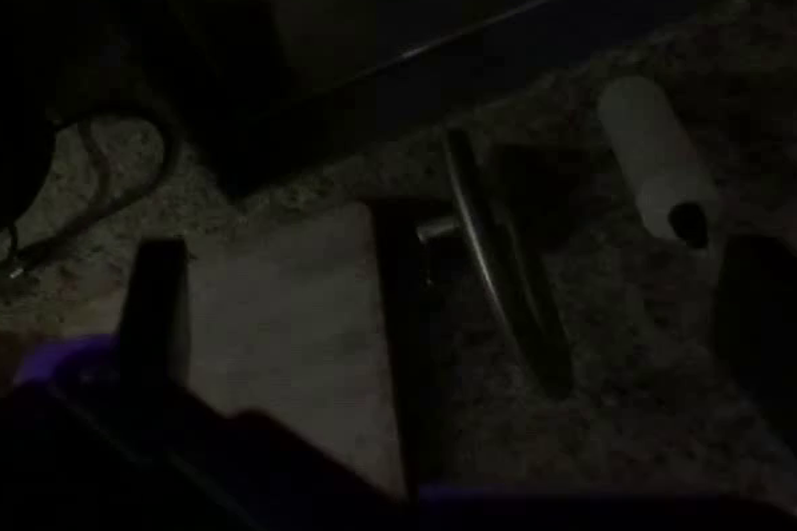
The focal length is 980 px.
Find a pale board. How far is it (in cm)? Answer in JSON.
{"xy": [298, 316], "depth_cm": 93.1}
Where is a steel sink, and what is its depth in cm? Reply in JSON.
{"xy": [577, 18], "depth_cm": 97.8}
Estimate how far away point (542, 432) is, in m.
0.77
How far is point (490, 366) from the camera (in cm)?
84.8
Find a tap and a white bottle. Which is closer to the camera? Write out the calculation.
Tap: pixel (490, 250), depth ≈ 63.2 cm
White bottle: pixel (652, 151), depth ≈ 83.2 cm
Comparison: 63.2 < 83.2
Answer: tap
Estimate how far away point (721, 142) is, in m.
0.93
